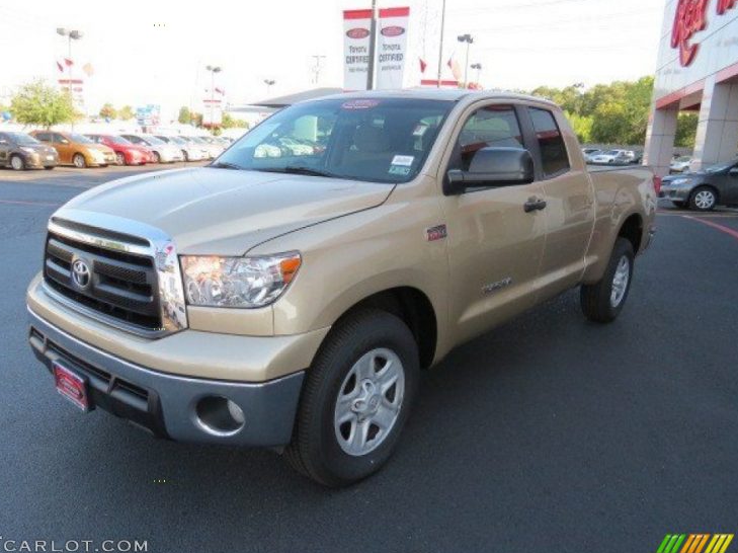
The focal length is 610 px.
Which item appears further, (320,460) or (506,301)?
(506,301)

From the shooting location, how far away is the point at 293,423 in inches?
99.1

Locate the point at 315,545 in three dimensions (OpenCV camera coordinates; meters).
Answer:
(-0.23, 1.13, 2.56)

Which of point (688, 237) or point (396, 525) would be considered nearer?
point (396, 525)

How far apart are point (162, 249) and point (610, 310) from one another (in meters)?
4.27

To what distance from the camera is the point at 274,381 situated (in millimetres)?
2367

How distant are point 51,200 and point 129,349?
13156 mm

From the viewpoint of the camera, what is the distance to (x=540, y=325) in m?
5.47

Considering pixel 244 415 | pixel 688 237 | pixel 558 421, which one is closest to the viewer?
pixel 244 415

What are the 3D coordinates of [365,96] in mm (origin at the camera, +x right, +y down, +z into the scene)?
(-21, -1179, 4006)

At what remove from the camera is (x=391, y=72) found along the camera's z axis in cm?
1731

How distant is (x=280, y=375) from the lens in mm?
2387

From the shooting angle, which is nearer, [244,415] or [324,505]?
[244,415]

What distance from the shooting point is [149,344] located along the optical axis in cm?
243

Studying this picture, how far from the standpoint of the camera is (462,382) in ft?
13.9

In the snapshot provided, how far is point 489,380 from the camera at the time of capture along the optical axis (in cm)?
428

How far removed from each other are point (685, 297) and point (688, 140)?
77.5 meters

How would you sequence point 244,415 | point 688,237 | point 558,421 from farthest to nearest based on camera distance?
point 688,237 → point 558,421 → point 244,415

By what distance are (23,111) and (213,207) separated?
44.1 metres

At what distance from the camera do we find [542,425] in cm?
363

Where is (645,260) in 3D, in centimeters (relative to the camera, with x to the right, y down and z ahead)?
(388, -22, 865)

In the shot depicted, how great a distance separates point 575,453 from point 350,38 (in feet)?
53.2

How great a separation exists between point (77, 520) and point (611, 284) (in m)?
4.40
